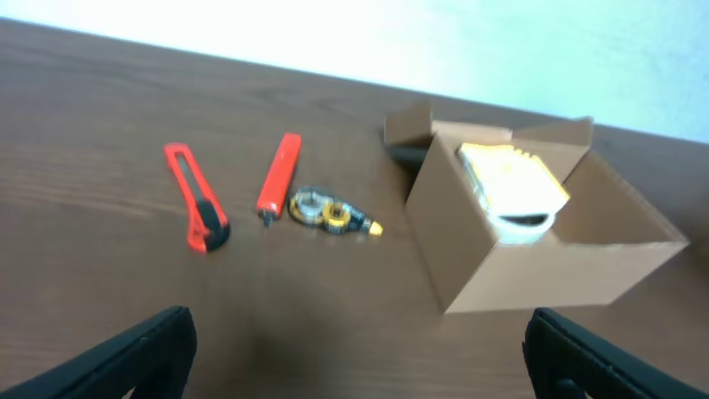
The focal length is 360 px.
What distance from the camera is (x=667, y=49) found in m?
0.638

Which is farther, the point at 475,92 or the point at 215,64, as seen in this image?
the point at 475,92

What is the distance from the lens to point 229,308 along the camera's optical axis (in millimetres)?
274

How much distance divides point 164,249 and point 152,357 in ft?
0.817

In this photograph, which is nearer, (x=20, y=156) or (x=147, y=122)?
(x=20, y=156)

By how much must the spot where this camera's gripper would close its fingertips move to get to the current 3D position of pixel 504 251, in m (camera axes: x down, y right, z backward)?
(0.002, 0.105, -0.160)

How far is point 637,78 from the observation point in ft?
2.200

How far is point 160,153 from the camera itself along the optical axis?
1.243 ft

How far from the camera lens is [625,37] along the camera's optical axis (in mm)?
615

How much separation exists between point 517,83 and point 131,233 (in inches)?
25.58

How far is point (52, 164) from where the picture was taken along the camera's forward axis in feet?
1.102

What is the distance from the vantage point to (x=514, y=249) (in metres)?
0.255

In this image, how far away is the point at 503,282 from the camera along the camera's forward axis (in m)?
0.288

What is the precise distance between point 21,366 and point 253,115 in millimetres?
337

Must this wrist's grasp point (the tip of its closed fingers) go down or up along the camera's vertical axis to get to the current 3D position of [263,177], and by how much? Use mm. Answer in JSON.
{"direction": "up", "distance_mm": 58}

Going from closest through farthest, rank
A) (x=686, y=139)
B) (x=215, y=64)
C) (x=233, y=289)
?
(x=233, y=289) < (x=215, y=64) < (x=686, y=139)

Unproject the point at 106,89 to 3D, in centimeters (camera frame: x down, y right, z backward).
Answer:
(-13.7, -31.0, -44.0)

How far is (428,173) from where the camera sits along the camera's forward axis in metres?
0.352

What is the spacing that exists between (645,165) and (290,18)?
2.171ft

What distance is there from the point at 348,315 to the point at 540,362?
219mm

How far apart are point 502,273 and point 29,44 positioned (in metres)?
0.637

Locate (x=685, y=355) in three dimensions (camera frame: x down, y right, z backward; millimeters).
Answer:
(149, 315, -343)

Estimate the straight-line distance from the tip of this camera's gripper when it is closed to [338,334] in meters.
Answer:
0.197

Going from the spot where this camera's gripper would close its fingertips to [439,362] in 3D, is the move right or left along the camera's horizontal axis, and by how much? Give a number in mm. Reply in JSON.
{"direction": "right", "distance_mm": 65}

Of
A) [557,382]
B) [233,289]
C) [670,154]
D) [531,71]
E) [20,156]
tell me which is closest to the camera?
[557,382]

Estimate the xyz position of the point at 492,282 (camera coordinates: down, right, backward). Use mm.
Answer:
(65, 107, -285)

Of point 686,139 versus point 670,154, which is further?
point 686,139
